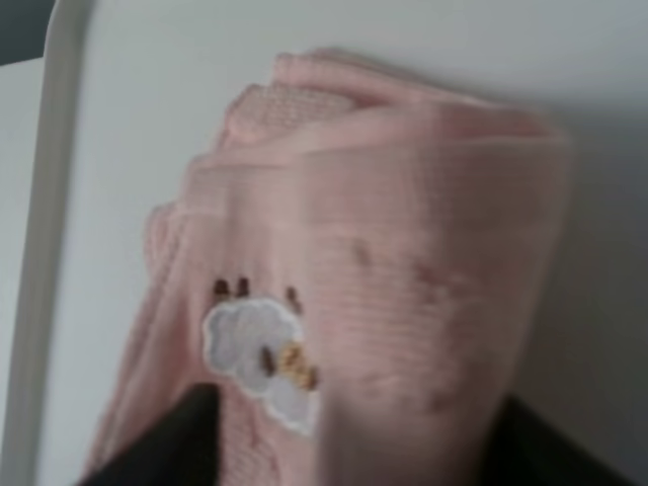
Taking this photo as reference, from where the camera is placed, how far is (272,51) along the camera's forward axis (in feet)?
0.65

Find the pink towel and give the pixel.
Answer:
[385, 254]

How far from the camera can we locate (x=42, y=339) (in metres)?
0.28

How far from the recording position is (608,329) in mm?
135

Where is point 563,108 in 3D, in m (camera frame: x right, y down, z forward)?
(0.054, -0.031, 0.142)

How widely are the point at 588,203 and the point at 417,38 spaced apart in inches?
2.49

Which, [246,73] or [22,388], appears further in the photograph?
[22,388]

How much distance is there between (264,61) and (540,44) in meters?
0.09

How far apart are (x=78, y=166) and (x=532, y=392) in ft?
0.67

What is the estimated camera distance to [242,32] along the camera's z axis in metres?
0.21

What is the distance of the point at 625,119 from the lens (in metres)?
0.14

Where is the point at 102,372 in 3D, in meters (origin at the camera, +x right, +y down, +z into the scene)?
(-0.089, 0.051, 0.248)

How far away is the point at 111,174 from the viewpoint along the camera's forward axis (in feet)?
0.82

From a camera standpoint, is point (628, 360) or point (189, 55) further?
point (189, 55)

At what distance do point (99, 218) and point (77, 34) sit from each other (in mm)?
81

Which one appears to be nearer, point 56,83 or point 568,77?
point 568,77

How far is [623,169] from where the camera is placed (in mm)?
135

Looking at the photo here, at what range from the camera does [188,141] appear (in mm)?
221
